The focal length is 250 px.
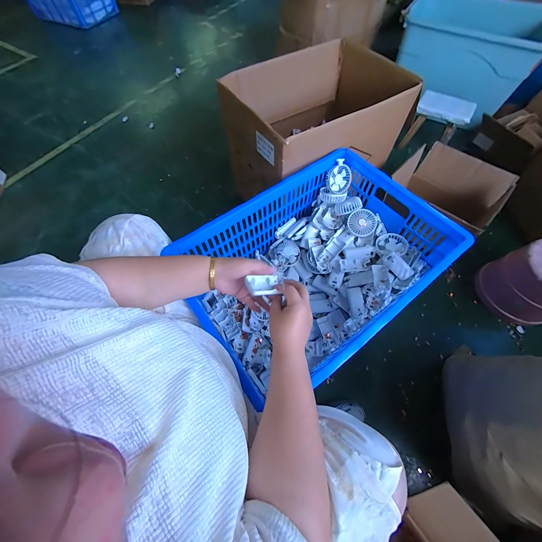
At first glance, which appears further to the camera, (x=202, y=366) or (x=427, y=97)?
(x=427, y=97)

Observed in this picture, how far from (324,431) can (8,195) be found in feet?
5.469

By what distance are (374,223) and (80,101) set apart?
1.982 meters

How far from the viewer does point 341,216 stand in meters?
0.821

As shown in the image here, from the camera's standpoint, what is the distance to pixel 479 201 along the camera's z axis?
91.6 centimetres

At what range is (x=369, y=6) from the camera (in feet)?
3.706

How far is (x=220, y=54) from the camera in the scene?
188.7 cm

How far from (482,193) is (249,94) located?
923mm

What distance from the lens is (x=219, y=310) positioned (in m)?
0.807

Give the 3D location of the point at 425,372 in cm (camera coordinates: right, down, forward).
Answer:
(48.0, 31.7, 76.6)

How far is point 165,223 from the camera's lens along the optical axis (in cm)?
114.6

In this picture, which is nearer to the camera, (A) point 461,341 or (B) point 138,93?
(A) point 461,341

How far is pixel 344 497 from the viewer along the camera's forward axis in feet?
1.061

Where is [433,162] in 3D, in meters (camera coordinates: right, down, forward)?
(0.647, -0.433, 0.983)

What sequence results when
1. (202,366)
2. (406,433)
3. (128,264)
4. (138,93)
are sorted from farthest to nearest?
1. (138,93)
2. (406,433)
3. (128,264)
4. (202,366)

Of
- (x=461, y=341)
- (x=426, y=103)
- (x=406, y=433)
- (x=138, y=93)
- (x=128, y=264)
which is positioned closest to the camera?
(x=128, y=264)

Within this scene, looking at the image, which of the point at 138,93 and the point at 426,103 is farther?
the point at 138,93

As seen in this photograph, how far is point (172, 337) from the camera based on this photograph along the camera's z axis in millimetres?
324

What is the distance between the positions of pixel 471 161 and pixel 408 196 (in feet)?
1.531

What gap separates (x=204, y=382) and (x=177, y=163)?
4.232ft

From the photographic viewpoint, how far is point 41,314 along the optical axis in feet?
0.690

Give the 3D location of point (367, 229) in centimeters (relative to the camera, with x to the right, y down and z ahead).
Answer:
(29.9, -12.8, 75.9)

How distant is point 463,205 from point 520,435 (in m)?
0.810
